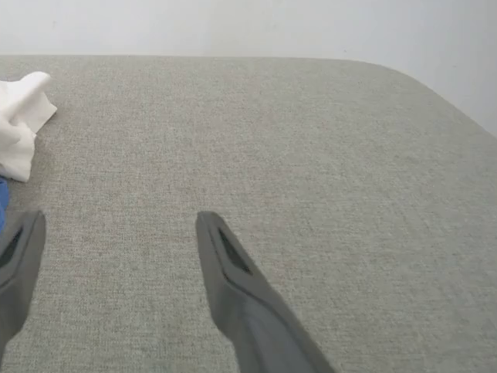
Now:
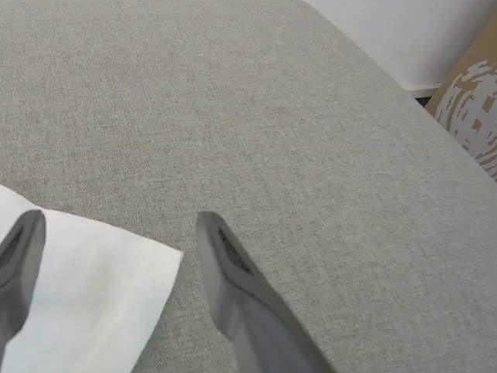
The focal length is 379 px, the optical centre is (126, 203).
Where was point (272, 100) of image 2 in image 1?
[400, 151]
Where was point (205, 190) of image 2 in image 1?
[348, 214]
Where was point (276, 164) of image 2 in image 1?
[412, 203]
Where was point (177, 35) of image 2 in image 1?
[302, 93]
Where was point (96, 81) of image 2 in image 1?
[237, 121]
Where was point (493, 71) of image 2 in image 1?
out of view
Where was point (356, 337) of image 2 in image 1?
out of view
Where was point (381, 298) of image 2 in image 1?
out of view
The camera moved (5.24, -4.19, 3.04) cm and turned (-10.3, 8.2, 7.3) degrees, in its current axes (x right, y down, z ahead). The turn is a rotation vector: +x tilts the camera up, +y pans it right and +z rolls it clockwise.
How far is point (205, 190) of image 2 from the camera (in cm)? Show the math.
Match in image 1: (348, 214)
Lens distortion: small
With the camera's turn undone = (348, 214) rotated by (10.3, -8.2, -7.3) degrees = (279, 123)
Disparity in x = 279 - 205 = 74 px
Pixels from centre = 279 - 126 = 153 px
Depth = (focal length * move right - pixels from centre * move ahead) / disparity = (379 * 5.24 - 153 * 3.04) / 74 = (1985.96 - 465.12) / 74 = 1520.84 / 74 = 20.6 cm
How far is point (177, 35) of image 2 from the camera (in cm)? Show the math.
Match in image 1: (302, 93)
Lens distortion: small
With the camera's turn undone = (302, 93) rotated by (10.3, -8.2, -7.3) degrees = (231, 3)
Disparity in x = 231 - 177 = 54 px
Pixels from centre = 231 - 126 = 105 px
Depth = (focal length * move right - pixels from centre * move ahead) / disparity = (379 * 5.24 - 105 * 3.04) / 54 = (1985.96 - 319.2) / 54 = 1666.76 / 54 = 30.9 cm
